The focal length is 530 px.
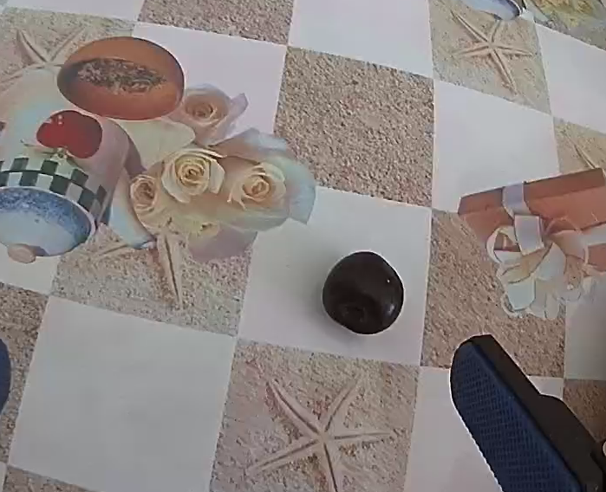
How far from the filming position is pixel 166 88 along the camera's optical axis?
20.2 centimetres

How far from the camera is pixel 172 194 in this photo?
0.621 ft

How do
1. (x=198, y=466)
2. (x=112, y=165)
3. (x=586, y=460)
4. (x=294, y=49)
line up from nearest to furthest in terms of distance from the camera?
1. (x=586, y=460)
2. (x=198, y=466)
3. (x=112, y=165)
4. (x=294, y=49)

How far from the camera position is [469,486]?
177 mm

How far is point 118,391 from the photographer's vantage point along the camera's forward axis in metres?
0.164

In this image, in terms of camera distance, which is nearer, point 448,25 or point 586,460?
point 586,460

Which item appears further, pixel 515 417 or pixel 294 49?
pixel 294 49

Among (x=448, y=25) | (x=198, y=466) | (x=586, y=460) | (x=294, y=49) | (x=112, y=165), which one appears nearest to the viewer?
(x=586, y=460)

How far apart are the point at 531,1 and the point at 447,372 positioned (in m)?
0.213

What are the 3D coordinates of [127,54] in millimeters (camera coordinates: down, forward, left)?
(-80, 203, 72)

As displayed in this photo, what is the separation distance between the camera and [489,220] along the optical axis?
21.1 centimetres

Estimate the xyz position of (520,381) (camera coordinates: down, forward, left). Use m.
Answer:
(0.027, 0.095, -0.042)

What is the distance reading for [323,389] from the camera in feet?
0.586

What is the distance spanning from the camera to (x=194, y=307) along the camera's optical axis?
0.587 feet

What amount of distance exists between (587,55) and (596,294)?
0.457ft

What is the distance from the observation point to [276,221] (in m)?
0.194

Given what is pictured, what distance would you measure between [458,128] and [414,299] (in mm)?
79

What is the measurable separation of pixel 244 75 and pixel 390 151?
0.067 meters

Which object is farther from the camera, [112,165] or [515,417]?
[112,165]

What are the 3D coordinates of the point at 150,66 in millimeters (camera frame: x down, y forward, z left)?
(-74, 203, 62)

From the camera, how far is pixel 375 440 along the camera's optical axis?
177 mm

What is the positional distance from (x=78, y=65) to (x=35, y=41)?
1.04 inches

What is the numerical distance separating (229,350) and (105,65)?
0.413 feet
